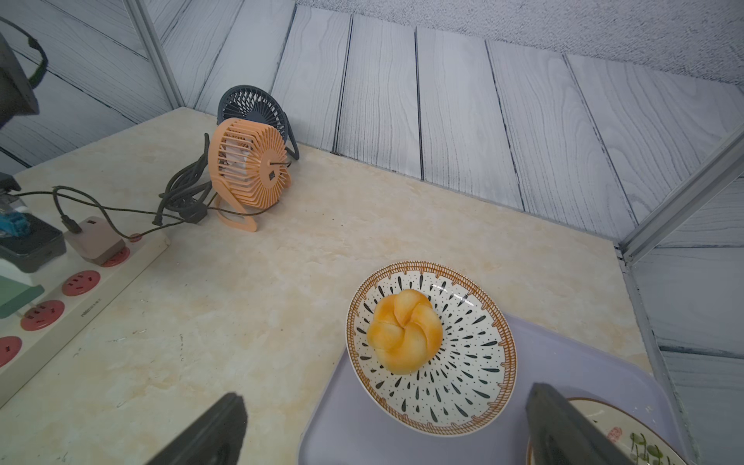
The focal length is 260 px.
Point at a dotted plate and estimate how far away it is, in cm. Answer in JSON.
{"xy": [448, 399], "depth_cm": 28.2}
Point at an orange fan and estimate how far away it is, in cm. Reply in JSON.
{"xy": [246, 159], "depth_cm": 38.2}
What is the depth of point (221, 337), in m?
0.32
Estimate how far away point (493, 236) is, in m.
0.47
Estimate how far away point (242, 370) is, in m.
0.30
